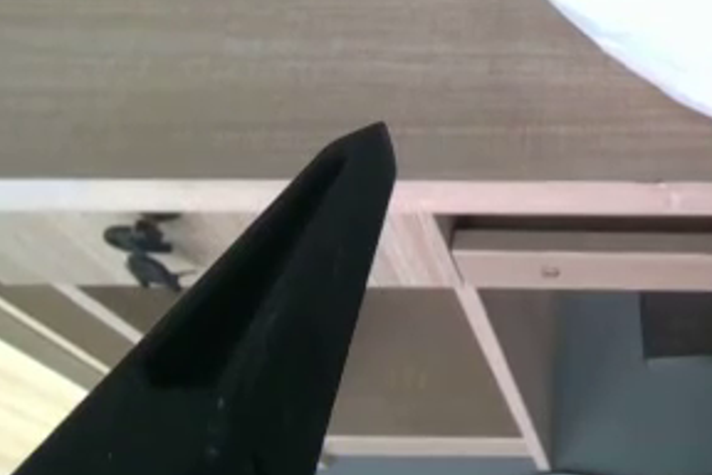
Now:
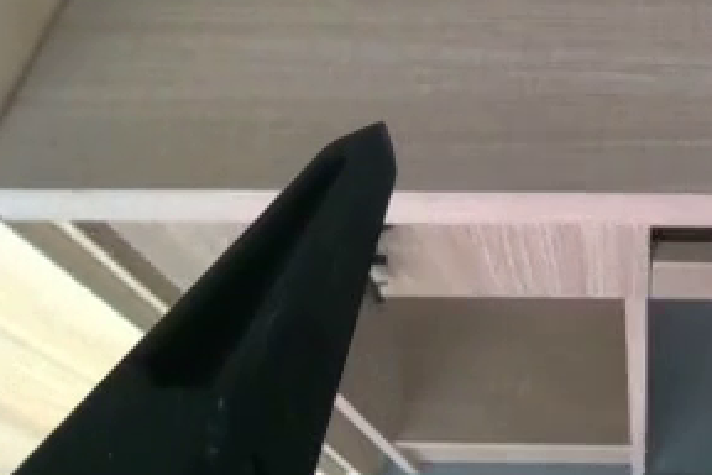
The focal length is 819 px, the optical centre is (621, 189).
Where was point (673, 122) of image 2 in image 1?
[438, 110]
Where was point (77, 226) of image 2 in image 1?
out of view
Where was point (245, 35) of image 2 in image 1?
[32, 27]
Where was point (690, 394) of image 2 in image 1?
[600, 387]
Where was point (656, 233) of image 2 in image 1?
[459, 222]
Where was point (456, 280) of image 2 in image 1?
hidden
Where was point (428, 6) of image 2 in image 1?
out of view
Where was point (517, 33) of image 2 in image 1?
[300, 23]
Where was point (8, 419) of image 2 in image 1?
out of view
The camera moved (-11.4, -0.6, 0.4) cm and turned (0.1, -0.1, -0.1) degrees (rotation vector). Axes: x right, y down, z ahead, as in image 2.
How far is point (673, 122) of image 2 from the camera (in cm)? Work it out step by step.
Match in image 1: (438, 110)
Lens distortion: small
Corrected for the turn = (438, 110) rotated by (-0.1, 0.1, 0.1) degrees = (440, 111)
Disparity in x = 440 − 673 = -233 px
Pixels from centre = 440 − 621 = -181 px
Depth = (focal length × move right − pixels from centre × move ahead) / disparity = (819 × (-11.4) − (-181) × 0.4) / (-233) = (-9336.6 − (-72.4)) / (-233) = -9264.2 / (-233) = 39.8 cm
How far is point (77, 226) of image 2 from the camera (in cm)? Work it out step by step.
Match in image 1: out of view, so can't triangulate
Estimated depth ≈ 45.8 cm
